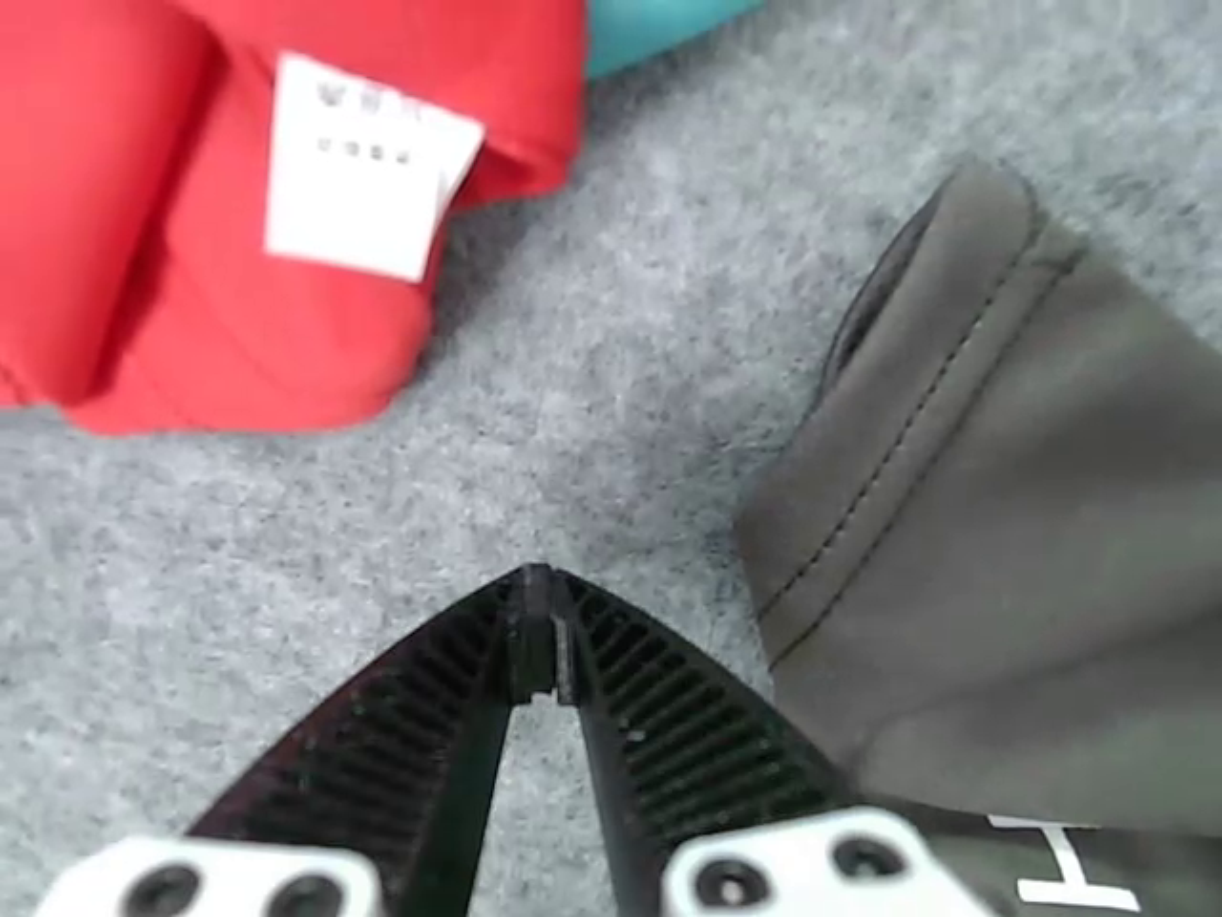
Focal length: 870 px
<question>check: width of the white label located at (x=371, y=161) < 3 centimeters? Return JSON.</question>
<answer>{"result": true}</answer>
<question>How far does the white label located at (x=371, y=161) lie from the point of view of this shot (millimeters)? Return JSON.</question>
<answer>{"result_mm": 76}</answer>
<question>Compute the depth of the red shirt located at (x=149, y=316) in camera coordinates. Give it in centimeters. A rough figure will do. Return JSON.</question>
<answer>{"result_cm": 10}</answer>
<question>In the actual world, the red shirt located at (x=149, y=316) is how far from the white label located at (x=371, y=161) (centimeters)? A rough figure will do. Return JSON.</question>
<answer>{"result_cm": 5}</answer>
